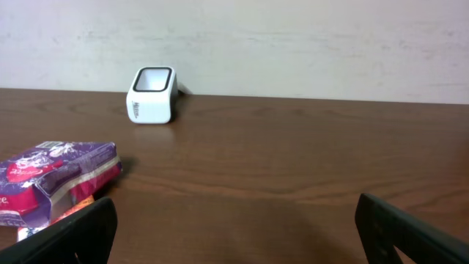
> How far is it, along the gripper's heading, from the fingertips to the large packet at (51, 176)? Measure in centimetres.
13.3
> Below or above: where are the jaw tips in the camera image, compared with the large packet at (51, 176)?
below
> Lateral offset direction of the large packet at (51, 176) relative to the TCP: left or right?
left
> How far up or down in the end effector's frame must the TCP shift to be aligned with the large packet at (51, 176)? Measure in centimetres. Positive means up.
-7.6
